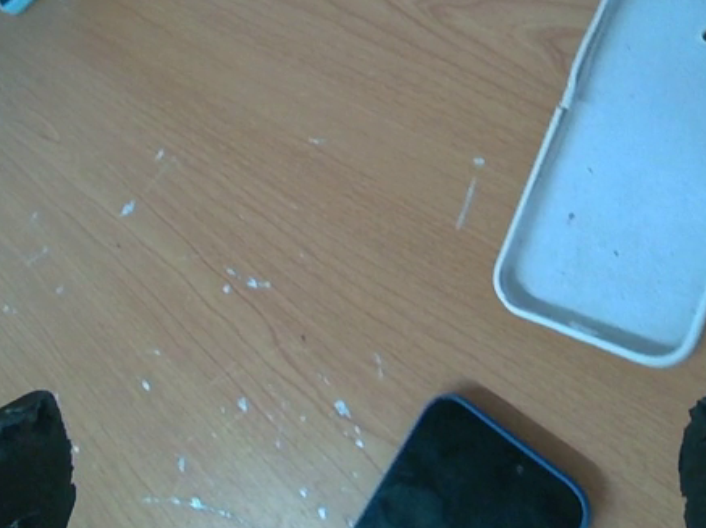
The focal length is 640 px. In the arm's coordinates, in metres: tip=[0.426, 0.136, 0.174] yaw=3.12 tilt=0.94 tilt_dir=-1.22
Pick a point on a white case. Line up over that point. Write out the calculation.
White case: pixel (655, 150)
Spot straight below the gripper: (578, 433)
Error right in the picture ≈ 0.042 m
Error up in the picture ≈ 0.101 m
Picture right, in the arm's axes = (cos(yaw), sin(yaw)) = (cos(3.12), sin(3.12)) = (-1.000, 0.022)
Picture up, in the arm's axes = (-sin(yaw), cos(yaw)) = (-0.022, -1.000)
Move = error right × picture right + error up × picture up = 0.042 × (-1.000, 0.022) + 0.101 × (-0.022, -1.000) = (-0.044, -0.100) m
Goal = tip + move = (0.426, 0.136) + (-0.044, -0.100) = (0.382, 0.036) m
Length of the move = √((-0.044)² + (-0.100)²) = 0.109 m
Lined up before the move (within 0.02 m)? 0.109 ≥ 0.02, so no
